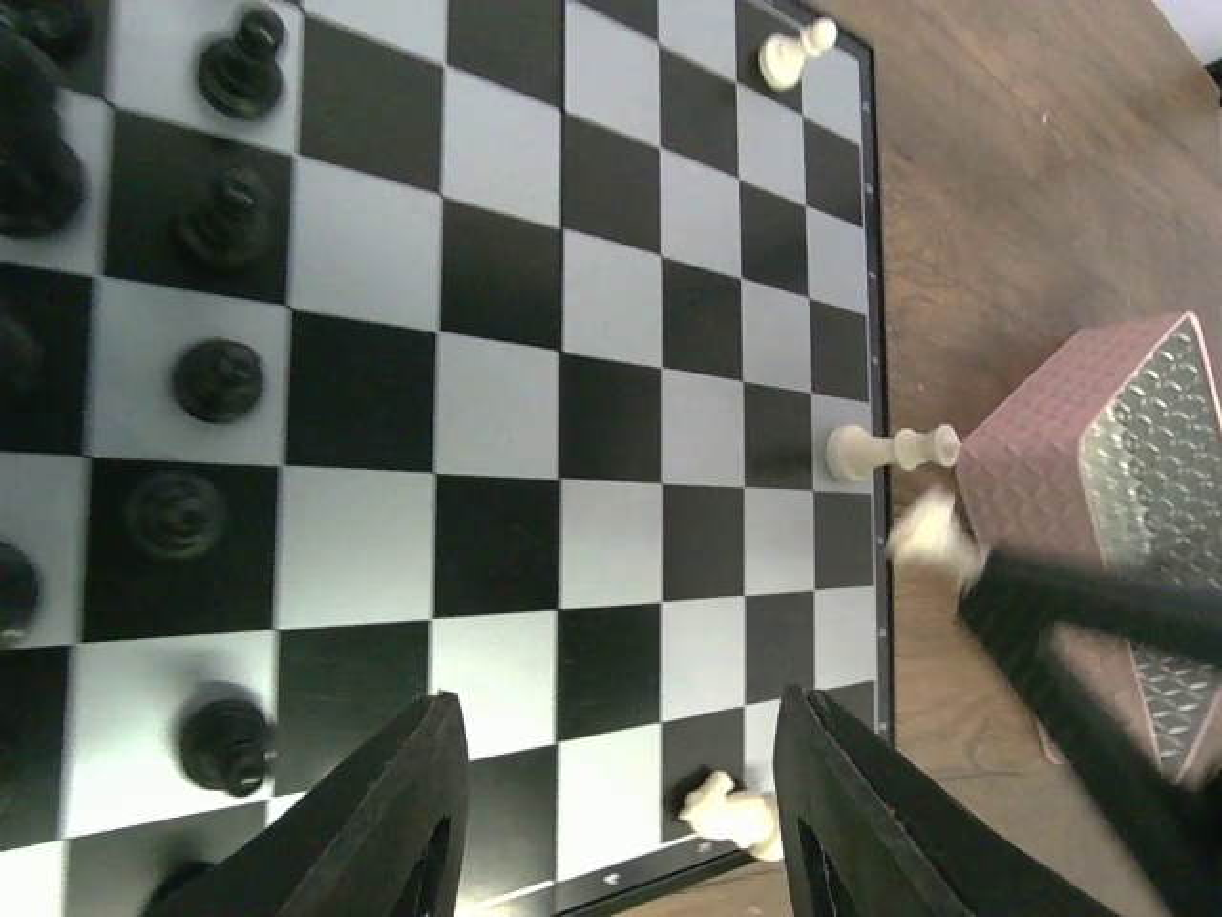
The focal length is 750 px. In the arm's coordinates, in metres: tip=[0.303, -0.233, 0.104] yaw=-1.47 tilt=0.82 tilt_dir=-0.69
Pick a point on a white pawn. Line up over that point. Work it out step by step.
White pawn: at (854, 453)
Spot straight below the gripper: (397, 663)
Gap right in the image: about 0.145 m
Gap up in the image: about 0.053 m
Image right, in the arm's axes = (cos(yaw), sin(yaw)) = (cos(-1.47), sin(-1.47)) = (0.101, -0.995)
Image up, in the arm's axes = (-sin(yaw), cos(yaw)) = (0.995, 0.101)
Move = gap right * image right + gap up * image up = 0.145 * (0.101, -0.995) + 0.053 * (0.995, 0.101) = (0.067, -0.139) m
New position = tip + move = (0.303, -0.233) + (0.067, -0.139) = (0.370, -0.372) m
Distance to move = sqrt(0.067^2 + (-0.139)^2) = 0.154 m
Already lined up (within 0.02 m)? 0.154 >= 0.02, so no
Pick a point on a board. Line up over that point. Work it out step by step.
Board: at (558, 310)
Spot straight below the gripper: (397, 663)
Gap right in the image: about 0.039 m
Gap up in the image: about 0.083 m
Image right, in the arm's axes = (cos(yaw), sin(yaw)) = (cos(-1.47), sin(-1.47)) = (0.101, -0.995)
Image up, in the arm's axes = (-sin(yaw), cos(yaw)) = (0.995, 0.101)
Move = gap right * image right + gap up * image up = 0.039 * (0.101, -0.995) + 0.083 * (0.995, 0.101) = (0.087, -0.030) m
New position = tip + move = (0.303, -0.233) + (0.087, -0.030) = (0.390, -0.263) m
Distance to move = sqrt(0.087^2 + (-0.030)^2) = 0.092 m
Already lined up (within 0.02 m)? 0.092 >= 0.02, so no
